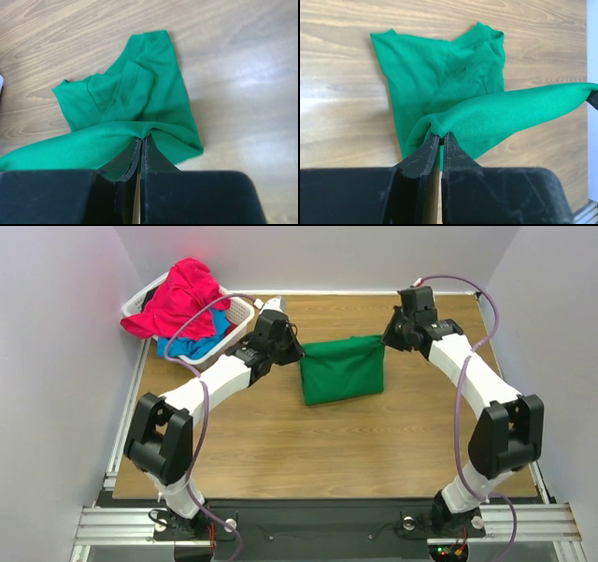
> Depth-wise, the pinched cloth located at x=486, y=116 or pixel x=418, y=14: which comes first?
Should be the pinched cloth located at x=486, y=116.
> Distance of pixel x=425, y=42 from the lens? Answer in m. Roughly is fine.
Depth: 0.28 metres.
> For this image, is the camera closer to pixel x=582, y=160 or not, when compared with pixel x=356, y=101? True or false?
False.
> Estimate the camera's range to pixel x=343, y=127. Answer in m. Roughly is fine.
Depth: 0.24 metres.
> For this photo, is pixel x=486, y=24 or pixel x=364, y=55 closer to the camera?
It looks like pixel x=364, y=55 is nearer.
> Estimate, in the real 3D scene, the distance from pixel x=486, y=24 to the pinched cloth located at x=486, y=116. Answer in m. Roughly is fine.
My estimate is 0.28 metres.
